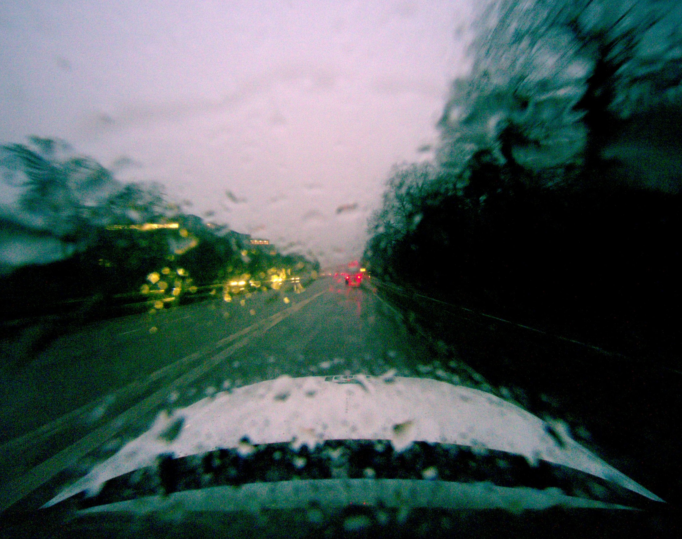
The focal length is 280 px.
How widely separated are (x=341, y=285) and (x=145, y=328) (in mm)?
19578

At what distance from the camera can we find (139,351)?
19.0 feet

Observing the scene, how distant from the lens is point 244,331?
7.45m

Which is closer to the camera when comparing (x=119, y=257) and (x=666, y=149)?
(x=666, y=149)

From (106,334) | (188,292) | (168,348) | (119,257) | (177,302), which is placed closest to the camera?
(168,348)

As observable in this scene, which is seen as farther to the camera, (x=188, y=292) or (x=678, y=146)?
(x=188, y=292)

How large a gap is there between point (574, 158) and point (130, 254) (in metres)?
44.2

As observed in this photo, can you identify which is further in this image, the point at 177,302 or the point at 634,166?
the point at 177,302

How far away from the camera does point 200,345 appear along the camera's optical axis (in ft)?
19.7

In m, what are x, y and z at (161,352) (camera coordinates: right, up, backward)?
(-3.61, -1.65, -5.68)

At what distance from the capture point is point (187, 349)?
5744 millimetres

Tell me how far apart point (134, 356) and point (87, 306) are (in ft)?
28.9

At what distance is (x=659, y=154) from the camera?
325cm

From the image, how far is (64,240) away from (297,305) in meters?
35.6

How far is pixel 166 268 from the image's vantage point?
42.6 meters

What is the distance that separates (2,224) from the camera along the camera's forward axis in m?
31.2

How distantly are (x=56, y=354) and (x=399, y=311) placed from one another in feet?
31.3

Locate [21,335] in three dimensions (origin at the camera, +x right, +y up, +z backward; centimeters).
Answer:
(-1023, -211, -908)

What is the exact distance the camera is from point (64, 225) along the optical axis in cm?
3204

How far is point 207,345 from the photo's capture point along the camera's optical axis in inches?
234

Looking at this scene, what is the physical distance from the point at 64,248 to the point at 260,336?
129ft

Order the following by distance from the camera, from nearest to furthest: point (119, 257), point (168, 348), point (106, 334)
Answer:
point (168, 348) < point (106, 334) < point (119, 257)

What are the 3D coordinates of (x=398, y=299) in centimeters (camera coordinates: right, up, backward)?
(298, -150, -1432)
